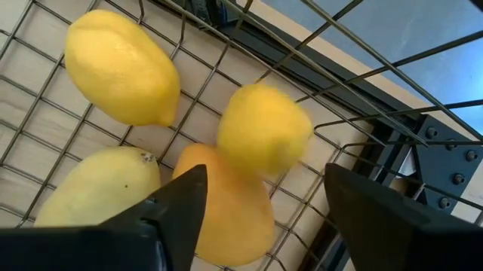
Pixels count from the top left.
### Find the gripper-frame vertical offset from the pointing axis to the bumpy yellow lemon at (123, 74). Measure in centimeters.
up: 4.2 cm

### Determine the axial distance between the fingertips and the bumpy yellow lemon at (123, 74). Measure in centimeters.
approximately 2.4 cm

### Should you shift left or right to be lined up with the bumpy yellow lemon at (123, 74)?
left

